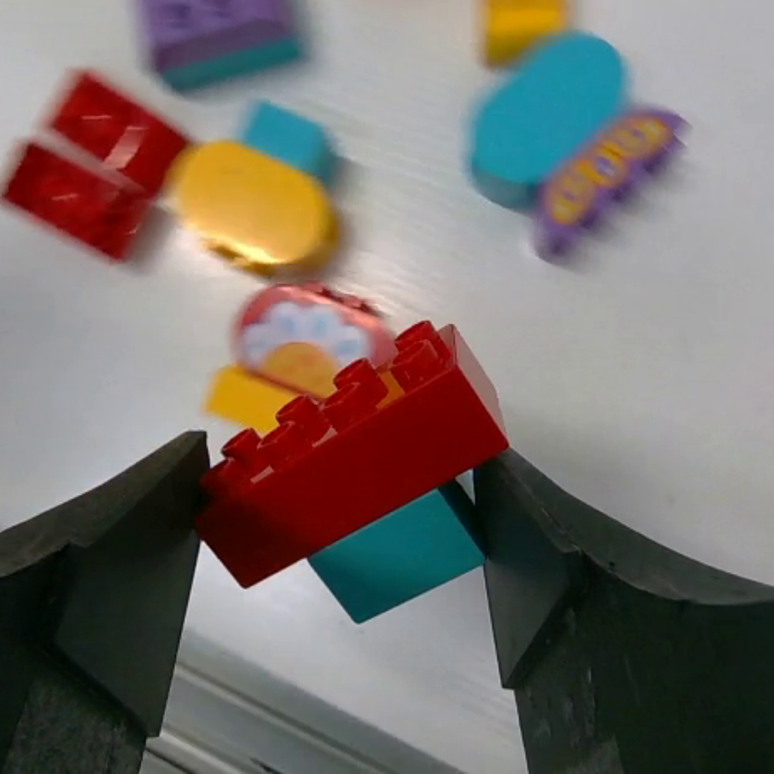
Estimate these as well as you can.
How big is the small teal block seen at (415, 548) along its longest side in cm? Answer: 3.3 cm
Which object lies further away from the lens, the small teal block seen at (415, 548) or the purple brick seen at (203, 14)? Answer: The purple brick
